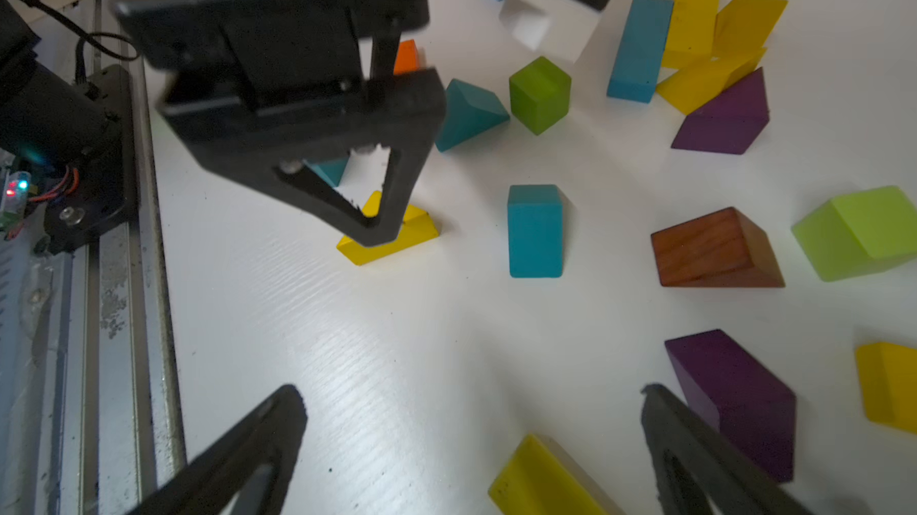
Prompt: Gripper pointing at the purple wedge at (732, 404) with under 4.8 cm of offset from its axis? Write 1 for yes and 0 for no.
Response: 0

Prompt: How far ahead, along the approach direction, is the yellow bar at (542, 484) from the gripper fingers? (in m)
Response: 0.018 m ahead.

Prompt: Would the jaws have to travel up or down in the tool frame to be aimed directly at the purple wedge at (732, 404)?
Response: Go down.

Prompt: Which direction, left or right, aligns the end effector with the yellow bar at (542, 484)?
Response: I'd say right.

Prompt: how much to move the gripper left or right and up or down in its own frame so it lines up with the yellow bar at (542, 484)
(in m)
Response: The gripper should go 0.030 m right and 0.070 m down.

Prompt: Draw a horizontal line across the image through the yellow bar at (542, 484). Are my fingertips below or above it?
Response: In the image, the fingertips are above the yellow bar at (542, 484).

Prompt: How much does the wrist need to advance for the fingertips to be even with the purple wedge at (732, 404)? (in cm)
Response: 2.6 cm.

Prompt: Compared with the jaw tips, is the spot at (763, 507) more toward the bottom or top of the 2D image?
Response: The spot at (763, 507) is nearer the bottom of the 2D image than the jaw tips.

